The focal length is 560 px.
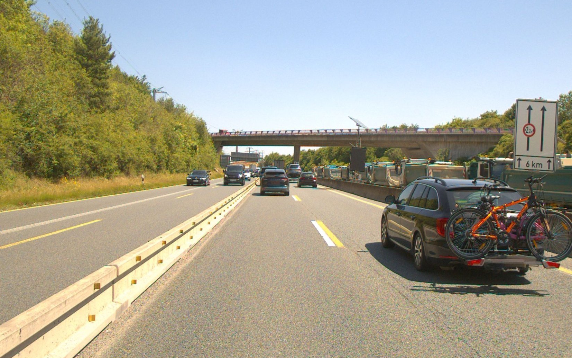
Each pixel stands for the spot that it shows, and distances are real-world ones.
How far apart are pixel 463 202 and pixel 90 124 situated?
3580 centimetres

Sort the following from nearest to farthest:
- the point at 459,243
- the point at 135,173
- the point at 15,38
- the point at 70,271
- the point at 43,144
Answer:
the point at 459,243
the point at 70,271
the point at 43,144
the point at 15,38
the point at 135,173

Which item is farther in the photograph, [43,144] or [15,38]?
[15,38]

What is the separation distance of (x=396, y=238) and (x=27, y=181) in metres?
23.1

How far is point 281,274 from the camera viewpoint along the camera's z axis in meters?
8.30

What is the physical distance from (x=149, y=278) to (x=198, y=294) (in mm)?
701

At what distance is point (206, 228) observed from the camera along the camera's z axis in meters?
13.1

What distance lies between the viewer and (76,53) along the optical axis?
50793 mm

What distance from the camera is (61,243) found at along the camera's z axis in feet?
36.6

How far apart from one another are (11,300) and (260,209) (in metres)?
15.9

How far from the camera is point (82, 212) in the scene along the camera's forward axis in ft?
61.8

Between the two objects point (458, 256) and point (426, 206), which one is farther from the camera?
point (426, 206)

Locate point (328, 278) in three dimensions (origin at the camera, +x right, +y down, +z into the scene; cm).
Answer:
(61, 137, 810)

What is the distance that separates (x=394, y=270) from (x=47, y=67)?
37910mm

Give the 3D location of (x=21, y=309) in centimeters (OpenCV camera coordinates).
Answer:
(-283, 133, 601)

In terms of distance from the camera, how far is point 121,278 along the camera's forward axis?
6.07 m

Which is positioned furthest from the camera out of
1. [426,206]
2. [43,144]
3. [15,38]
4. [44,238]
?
[15,38]

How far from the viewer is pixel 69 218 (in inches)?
650

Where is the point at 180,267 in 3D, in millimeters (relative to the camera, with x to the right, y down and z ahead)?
(-1656, 1309, 8743)

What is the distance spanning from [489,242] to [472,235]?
1.09 ft

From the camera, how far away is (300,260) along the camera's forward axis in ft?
31.6

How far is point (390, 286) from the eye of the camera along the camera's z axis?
24.7 ft

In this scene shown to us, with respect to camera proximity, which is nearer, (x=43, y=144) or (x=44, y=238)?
(x=44, y=238)
